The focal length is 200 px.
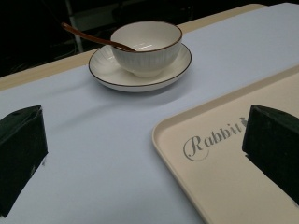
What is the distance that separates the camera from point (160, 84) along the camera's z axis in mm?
303

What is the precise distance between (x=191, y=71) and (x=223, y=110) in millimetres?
111

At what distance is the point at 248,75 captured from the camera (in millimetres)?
359

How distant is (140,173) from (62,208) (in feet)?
0.294

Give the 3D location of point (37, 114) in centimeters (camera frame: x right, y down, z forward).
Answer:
(-4.6, 0.1, 7.9)

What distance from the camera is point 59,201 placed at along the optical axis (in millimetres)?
206

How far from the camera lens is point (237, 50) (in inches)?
16.53

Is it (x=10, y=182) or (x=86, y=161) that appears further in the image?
(x=86, y=161)

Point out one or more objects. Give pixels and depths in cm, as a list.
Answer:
- bowl (146,42): 36.7 cm
- tray (233,154): 24.2 cm

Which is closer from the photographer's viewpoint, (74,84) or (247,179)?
(247,179)

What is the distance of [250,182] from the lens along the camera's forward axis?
21.7 centimetres

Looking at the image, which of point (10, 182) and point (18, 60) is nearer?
point (10, 182)

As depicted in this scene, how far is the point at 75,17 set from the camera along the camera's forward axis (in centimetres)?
151.7

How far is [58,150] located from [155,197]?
5.40 inches

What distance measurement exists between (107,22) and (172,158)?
1661mm

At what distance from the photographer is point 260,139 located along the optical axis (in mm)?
90

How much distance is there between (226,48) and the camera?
43.0 centimetres

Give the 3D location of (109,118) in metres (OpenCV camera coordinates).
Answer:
(-0.059, 0.009, 0.294)
